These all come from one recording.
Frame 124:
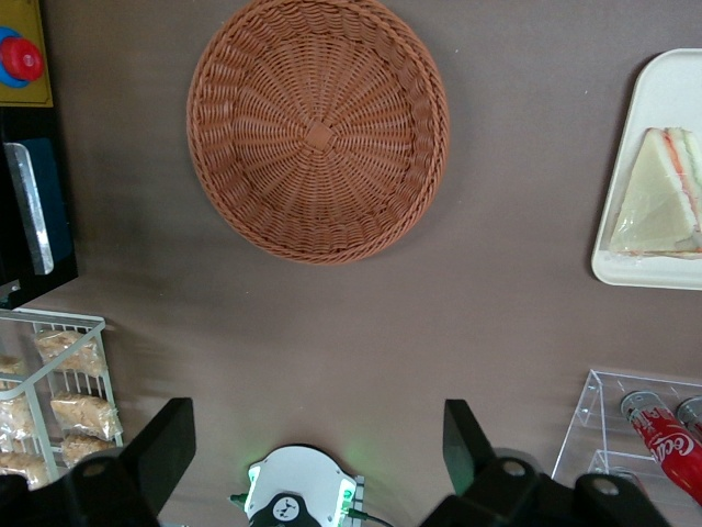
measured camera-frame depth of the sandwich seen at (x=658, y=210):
449 mm
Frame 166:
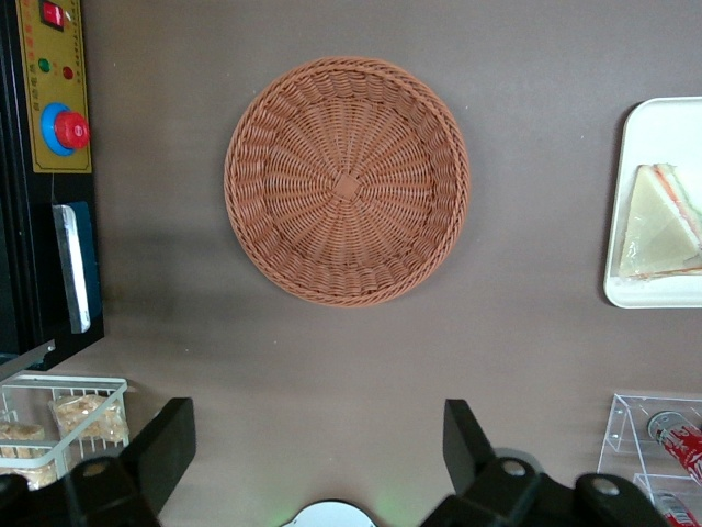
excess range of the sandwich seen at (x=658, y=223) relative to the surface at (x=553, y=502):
409 mm
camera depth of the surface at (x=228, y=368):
639 mm
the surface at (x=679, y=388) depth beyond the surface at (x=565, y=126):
82 mm
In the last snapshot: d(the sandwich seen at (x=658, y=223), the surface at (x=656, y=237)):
17 mm
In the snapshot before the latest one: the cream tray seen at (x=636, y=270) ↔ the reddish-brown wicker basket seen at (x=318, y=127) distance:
431 mm
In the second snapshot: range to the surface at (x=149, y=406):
664 mm
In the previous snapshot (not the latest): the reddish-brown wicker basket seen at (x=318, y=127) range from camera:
498 mm
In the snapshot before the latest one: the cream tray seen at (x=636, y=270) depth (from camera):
529 mm
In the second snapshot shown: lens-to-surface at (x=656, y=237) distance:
509 mm
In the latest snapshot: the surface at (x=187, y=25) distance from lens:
519 mm
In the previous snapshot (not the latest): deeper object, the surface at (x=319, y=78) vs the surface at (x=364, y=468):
the surface at (x=364, y=468)
